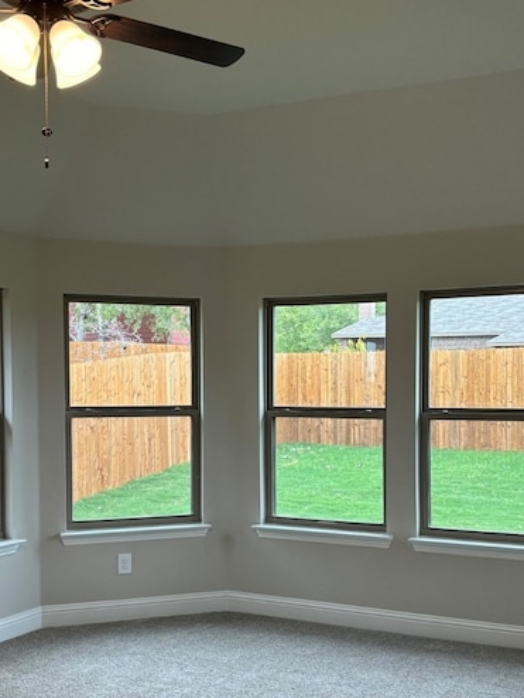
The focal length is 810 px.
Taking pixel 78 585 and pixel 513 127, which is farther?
pixel 78 585

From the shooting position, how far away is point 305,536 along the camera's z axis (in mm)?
5004

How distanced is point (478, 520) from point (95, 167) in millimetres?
3025

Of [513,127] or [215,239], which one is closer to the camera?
[513,127]

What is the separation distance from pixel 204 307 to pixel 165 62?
1.67 meters

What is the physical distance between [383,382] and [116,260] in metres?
1.81

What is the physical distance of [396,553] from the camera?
15.7ft

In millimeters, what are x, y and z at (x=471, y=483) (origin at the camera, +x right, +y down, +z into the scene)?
(1247, 805, 4716)

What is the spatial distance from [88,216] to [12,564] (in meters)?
2.12

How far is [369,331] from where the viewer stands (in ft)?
16.4

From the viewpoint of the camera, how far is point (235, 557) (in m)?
5.21

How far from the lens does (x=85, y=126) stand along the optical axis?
458cm

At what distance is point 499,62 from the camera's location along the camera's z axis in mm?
3899

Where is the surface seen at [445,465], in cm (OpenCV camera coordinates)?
(111, 70, 478)

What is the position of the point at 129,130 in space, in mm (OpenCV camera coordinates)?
(-731, -1201, 4637)

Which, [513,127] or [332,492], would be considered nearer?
[513,127]

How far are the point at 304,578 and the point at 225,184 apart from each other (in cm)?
248

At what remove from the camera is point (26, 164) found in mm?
4584

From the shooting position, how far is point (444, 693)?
3.78 m

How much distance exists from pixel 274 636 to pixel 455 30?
3342 millimetres

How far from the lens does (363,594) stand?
485 centimetres
